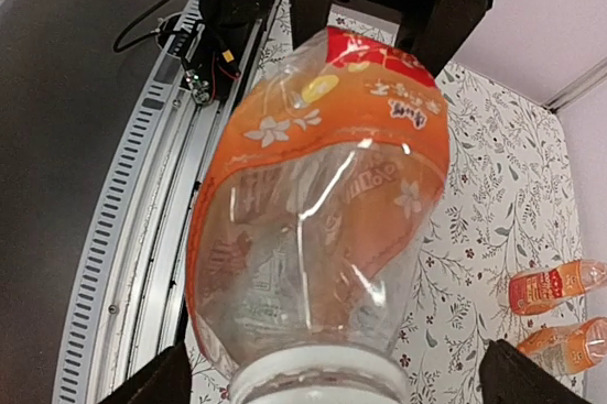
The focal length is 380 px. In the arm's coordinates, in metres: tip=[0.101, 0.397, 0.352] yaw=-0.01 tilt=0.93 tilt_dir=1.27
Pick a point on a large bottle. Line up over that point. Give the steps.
Large bottle: at (323, 187)
Where the gripper would land: (227, 343)
Error right in the image ≈ -0.015 m (measured parallel to the ground, though from here the point appears right of the landing spot)
Error up in the image ≈ 0.037 m
Image right, in the arm's axes = (cos(yaw), sin(yaw)) = (cos(-0.01), sin(-0.01)) = (1.000, -0.010)
Image up, in the arm's axes = (-sin(yaw), cos(yaw)) = (0.010, 1.000)
Move = error right × image right + error up × image up = -0.015 × (1.000, -0.010) + 0.037 × (0.010, 1.000) = (-0.015, 0.037) m
New position = tip + move = (0.101, 0.397) + (-0.015, 0.037) = (0.086, 0.434) m
Distance to move = √((-0.015)² + 0.037²) = 0.040 m
Lined up before the move (within 0.02 m)? 0.040 ≥ 0.02, so no
